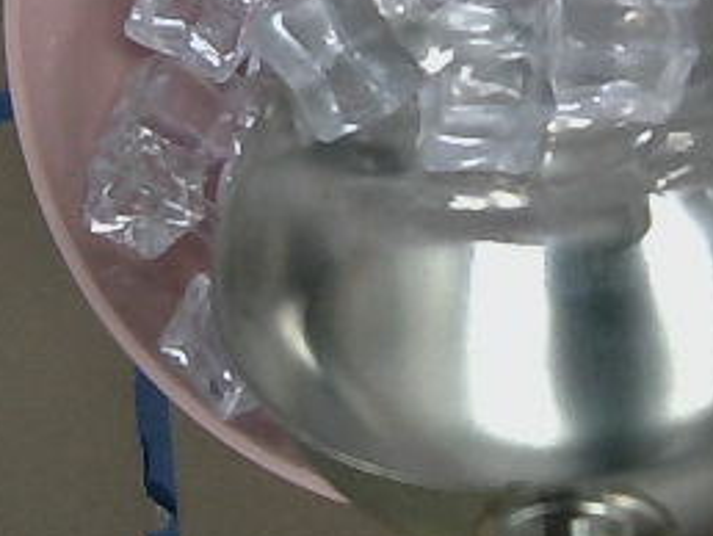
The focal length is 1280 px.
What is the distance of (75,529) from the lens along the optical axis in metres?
0.362

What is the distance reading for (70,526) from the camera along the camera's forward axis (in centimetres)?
36.3

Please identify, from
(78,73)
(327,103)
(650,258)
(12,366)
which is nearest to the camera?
(650,258)

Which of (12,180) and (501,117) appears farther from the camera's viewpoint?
(12,180)

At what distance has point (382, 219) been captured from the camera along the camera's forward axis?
161mm

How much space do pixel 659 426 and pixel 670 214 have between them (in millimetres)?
25

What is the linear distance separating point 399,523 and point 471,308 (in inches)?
1.17

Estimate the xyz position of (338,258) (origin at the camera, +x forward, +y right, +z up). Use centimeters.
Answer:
(16.2, -0.2, 0.1)

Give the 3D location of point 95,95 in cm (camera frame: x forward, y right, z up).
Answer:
(28.8, -5.8, 3.9)

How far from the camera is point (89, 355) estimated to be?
36.8 cm

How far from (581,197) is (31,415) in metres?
0.254

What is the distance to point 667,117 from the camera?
0.157 metres

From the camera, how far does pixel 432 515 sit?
15.8cm

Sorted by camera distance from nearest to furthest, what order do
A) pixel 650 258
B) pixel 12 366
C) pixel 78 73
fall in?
pixel 650 258
pixel 78 73
pixel 12 366

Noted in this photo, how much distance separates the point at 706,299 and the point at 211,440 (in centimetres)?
21.7

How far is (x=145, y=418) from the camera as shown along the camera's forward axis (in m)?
0.358

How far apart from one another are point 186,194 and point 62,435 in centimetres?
12.0

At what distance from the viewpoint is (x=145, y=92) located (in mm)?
284

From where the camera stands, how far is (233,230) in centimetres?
17.5

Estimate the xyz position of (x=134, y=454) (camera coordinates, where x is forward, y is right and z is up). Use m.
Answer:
(0.357, -0.060, -0.050)

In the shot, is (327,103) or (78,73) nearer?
(327,103)
